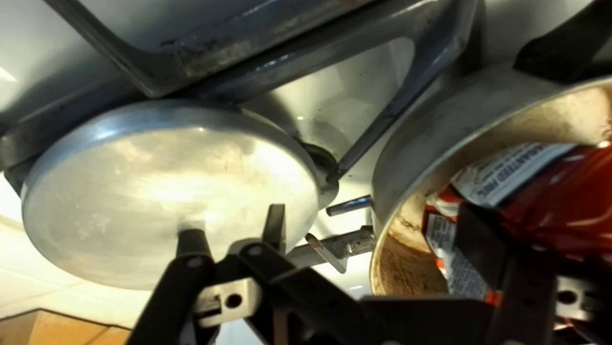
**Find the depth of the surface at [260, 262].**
roughly 11.0 centimeters

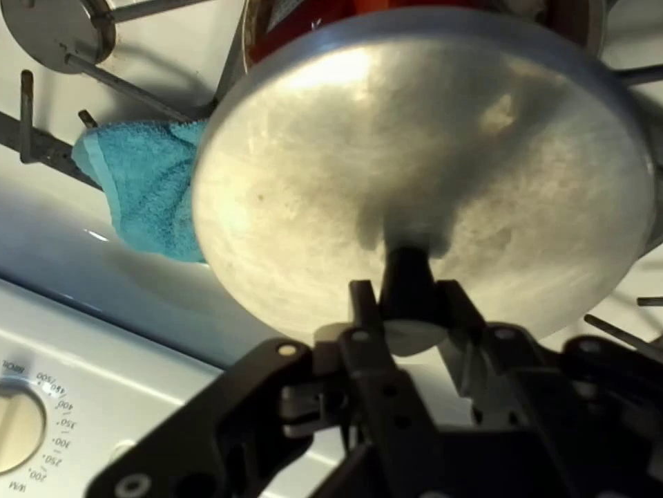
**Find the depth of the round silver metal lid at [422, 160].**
roughly 14.5 centimeters

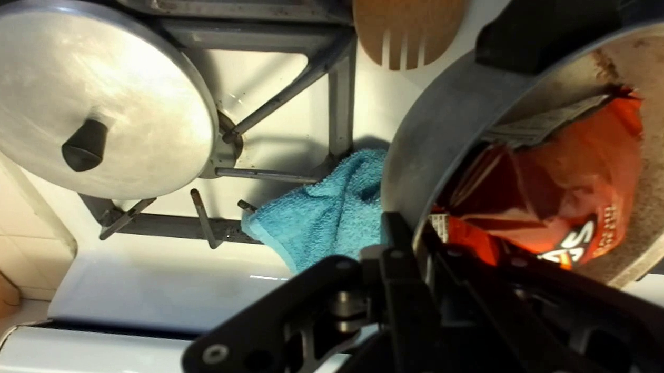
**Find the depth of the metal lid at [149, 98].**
roughly 24.1 centimeters

